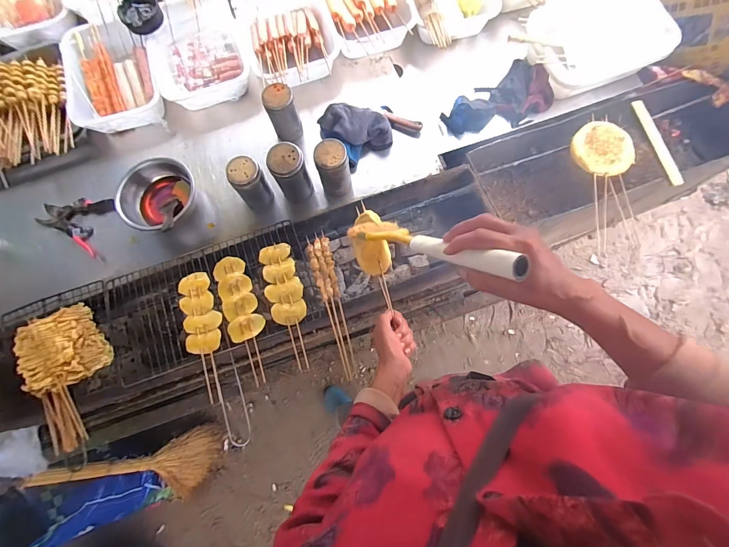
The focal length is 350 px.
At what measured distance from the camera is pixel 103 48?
0.79 metres

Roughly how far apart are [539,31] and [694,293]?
4.285ft

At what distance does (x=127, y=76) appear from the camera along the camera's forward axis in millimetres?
796

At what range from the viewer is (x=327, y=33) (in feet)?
2.56

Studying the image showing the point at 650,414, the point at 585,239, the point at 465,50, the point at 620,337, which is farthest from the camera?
the point at 585,239

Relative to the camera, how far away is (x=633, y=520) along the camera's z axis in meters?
0.15

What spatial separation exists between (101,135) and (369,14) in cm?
66.8

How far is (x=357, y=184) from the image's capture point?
76.4 centimetres

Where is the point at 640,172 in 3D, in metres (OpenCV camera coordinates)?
(0.613, -0.225, 0.773)

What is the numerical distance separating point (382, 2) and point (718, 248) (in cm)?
162.0

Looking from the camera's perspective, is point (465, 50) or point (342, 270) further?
point (465, 50)

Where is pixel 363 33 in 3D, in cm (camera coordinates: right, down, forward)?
(-0.2, -52.6, 76.2)

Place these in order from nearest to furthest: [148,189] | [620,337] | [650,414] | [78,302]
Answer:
[650,414], [620,337], [78,302], [148,189]

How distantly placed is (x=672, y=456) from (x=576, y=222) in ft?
2.61

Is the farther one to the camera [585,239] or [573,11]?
[585,239]

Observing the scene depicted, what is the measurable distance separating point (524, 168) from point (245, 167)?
23.98 inches

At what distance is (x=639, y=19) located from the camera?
727 mm

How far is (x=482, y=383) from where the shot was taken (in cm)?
40.9

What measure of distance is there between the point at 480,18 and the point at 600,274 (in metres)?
1.11

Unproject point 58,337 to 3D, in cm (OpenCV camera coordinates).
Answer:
(-52.8, 11.0, 60.0)

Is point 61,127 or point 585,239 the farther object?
point 585,239

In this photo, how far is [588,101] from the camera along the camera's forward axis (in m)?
0.80

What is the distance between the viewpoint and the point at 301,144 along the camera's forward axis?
81.4cm
